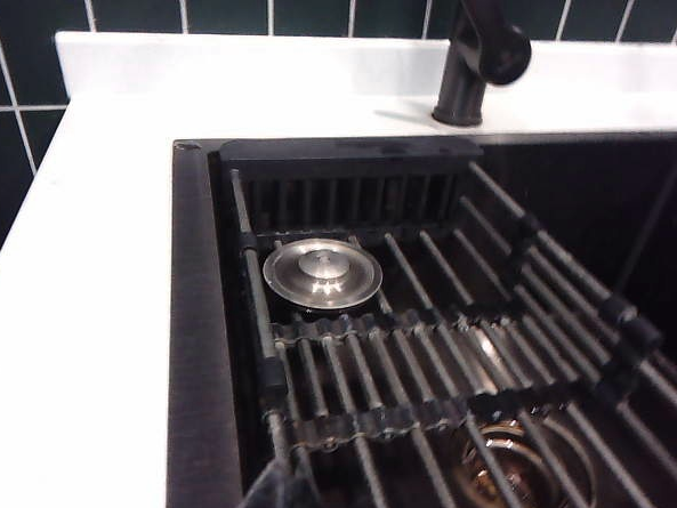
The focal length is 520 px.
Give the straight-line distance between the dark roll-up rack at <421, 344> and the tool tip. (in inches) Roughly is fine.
10 inches
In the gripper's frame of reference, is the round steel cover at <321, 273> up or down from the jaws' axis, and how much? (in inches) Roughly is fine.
down: 4 inches
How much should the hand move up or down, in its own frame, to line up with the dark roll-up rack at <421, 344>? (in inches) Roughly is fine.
down: 5 inches
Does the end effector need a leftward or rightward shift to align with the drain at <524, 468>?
right
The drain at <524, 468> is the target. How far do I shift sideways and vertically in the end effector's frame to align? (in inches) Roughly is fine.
right: 7 inches / down: 11 inches
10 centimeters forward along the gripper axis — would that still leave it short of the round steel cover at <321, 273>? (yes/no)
yes
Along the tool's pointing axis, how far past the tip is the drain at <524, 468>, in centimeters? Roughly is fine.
25 centimeters
